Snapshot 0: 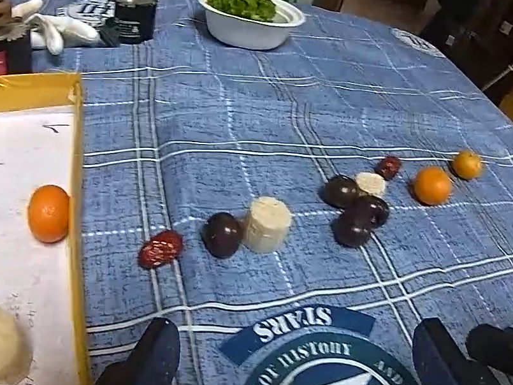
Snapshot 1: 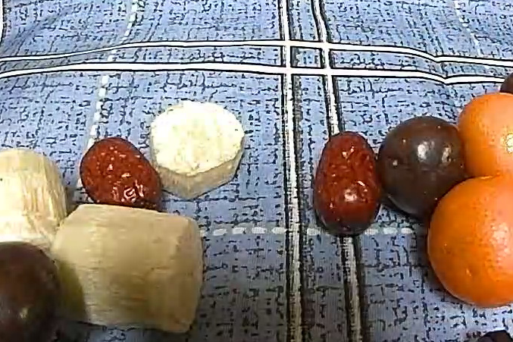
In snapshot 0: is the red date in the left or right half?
left
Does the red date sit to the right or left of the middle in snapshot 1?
right
